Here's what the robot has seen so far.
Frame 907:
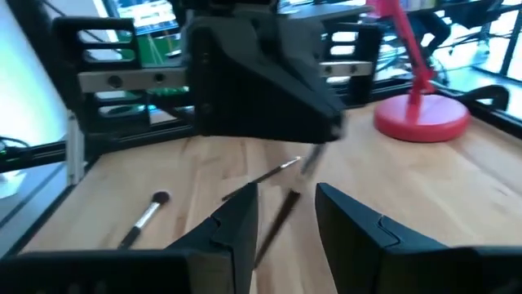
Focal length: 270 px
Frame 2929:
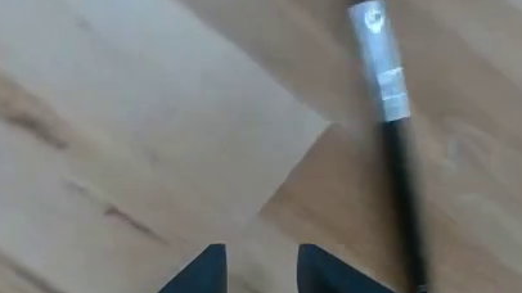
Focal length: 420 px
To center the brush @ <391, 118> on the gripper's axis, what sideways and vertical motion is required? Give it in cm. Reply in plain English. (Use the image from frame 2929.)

Move 3.4 centimeters right and 3.3 centimeters up.

